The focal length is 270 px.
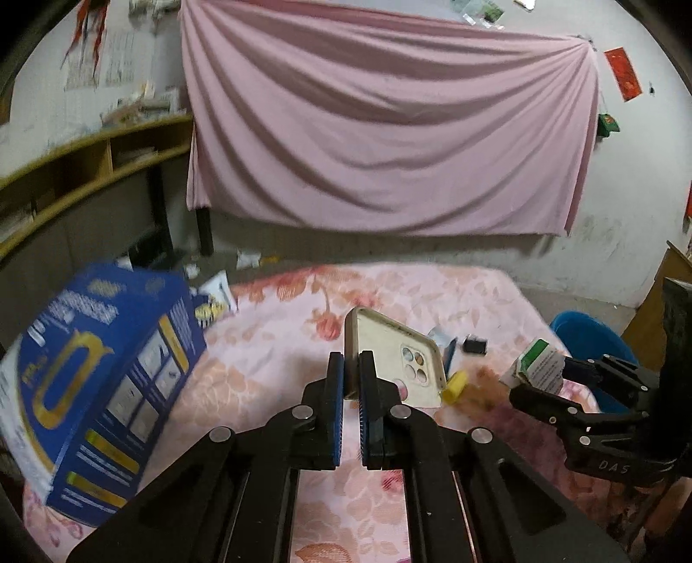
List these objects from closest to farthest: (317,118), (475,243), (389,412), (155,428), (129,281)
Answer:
(389,412) < (155,428) < (129,281) < (317,118) < (475,243)

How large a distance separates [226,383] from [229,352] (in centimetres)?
3.2

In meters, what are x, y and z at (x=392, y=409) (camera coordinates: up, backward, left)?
(-0.037, -0.077, -0.014)

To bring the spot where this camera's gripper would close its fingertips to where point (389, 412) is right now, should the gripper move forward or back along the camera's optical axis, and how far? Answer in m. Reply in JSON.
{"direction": "back", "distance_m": 0.055}

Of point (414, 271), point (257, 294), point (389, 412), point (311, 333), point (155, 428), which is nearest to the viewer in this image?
point (389, 412)

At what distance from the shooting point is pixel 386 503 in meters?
0.119

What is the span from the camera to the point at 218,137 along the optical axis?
80.2 centimetres

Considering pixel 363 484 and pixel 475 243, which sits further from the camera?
pixel 475 243

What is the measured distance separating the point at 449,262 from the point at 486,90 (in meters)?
0.836

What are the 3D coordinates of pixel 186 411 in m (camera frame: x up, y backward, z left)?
(-0.086, -0.152, 0.116)

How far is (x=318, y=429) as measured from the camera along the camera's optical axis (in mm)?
71

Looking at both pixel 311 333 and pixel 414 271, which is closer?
pixel 311 333

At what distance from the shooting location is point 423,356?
0.165 m

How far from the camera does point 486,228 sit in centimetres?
102.7

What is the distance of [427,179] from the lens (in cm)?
94.3

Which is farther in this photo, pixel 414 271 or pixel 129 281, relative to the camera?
pixel 414 271

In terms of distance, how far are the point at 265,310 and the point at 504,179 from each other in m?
1.086

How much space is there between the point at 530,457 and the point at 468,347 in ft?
0.436

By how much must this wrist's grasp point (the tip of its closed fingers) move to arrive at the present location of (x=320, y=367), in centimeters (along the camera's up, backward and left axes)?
(-2.6, -7.6, 2.1)

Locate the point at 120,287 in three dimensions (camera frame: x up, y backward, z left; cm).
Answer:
(0.3, -14.5, 17.0)

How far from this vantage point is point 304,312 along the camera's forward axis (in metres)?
0.265

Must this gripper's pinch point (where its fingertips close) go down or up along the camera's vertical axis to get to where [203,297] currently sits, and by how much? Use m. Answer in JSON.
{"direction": "up", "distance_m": 0.030}

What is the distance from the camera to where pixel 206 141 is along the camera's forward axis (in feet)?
2.610

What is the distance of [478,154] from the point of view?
86.9 centimetres

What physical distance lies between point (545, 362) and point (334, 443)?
6.66 inches

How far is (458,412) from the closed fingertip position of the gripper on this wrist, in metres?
0.115

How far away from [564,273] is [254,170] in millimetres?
1726
